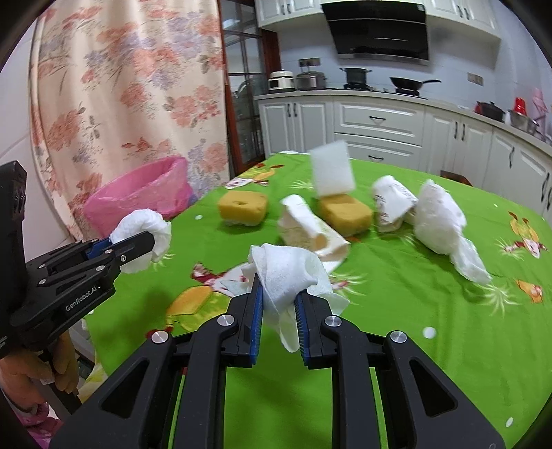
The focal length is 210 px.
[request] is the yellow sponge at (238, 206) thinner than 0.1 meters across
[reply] Yes
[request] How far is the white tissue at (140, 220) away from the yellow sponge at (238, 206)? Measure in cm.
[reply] 14.2 centimeters
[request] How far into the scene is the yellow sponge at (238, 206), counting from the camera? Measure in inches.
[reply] 11.1 inches
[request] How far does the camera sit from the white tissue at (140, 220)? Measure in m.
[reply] 0.158 meters
